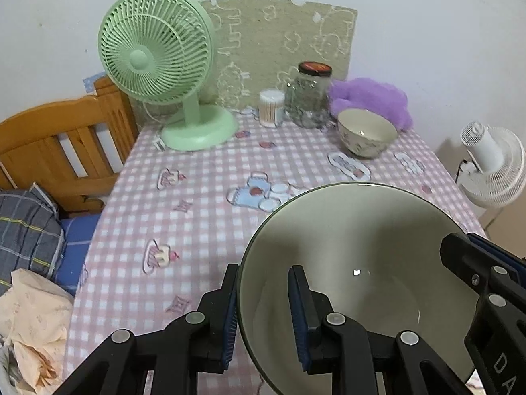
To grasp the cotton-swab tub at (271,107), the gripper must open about 5.3 centimetres.
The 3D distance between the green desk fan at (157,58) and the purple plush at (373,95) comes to 45.9 centimetres.
